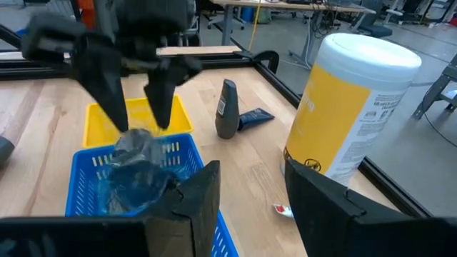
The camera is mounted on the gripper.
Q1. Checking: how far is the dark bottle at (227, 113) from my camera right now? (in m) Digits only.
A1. 0.394

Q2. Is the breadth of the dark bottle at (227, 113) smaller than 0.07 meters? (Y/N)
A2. Y

